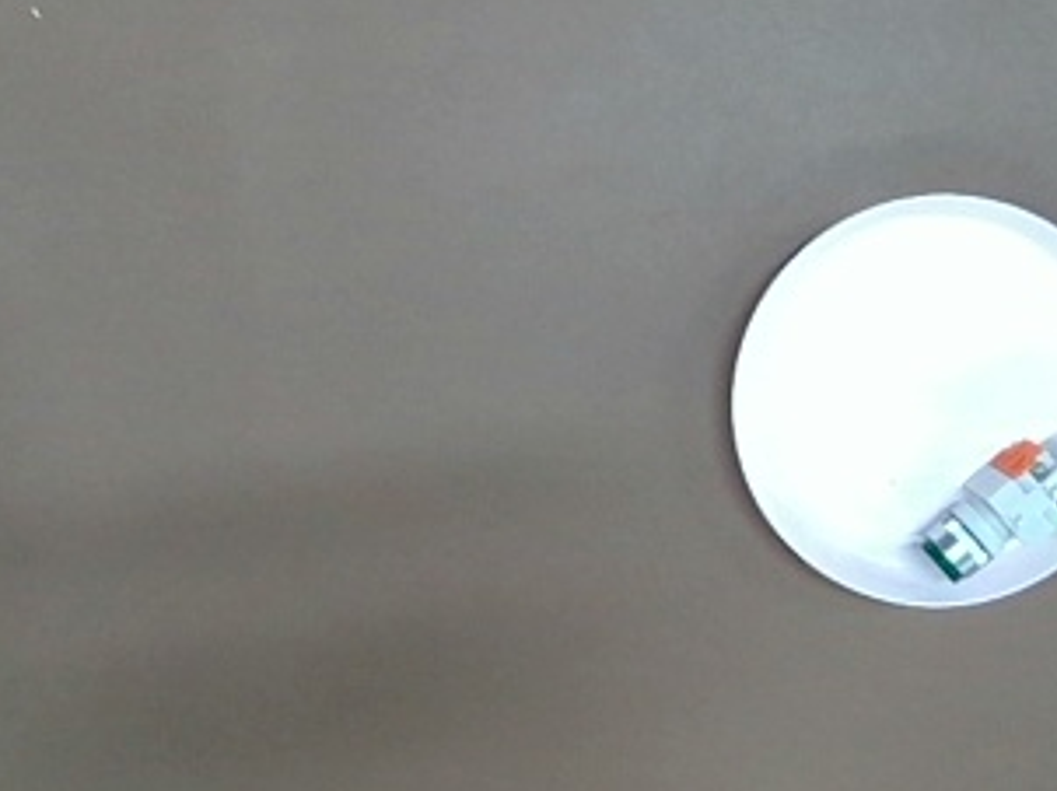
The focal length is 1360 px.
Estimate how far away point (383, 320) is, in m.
0.624
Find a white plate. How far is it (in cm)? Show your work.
Location: (943, 330)
Edges: (941, 197), (941, 607)
Apparent size = 607 - 197 = 410 px
Actual size ≈ 18.4 cm
Depth = focal length * actual size / apparent size = 1360 * 18.4 / 410 = 61.0 cm
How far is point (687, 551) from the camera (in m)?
0.627
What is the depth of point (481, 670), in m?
0.635
